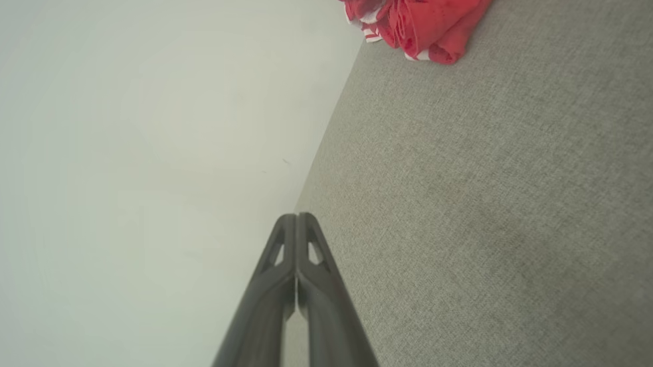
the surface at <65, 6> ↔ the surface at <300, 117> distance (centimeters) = 39.2
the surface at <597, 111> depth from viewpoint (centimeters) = 14.6
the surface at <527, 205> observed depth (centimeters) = 16.3
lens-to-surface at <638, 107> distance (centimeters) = 13.2
